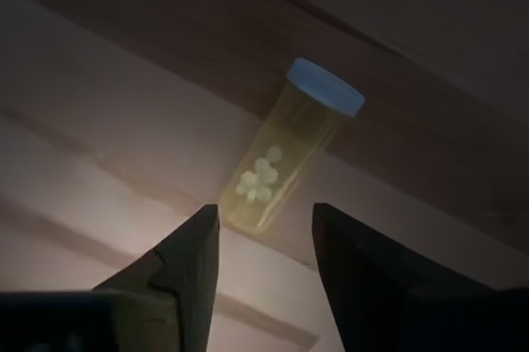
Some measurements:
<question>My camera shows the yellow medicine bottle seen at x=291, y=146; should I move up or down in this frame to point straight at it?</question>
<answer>up</answer>
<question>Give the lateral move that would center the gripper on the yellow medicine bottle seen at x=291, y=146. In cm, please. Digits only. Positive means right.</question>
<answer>1.1</answer>
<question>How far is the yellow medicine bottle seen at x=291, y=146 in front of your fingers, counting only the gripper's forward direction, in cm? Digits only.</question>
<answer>3.8</answer>
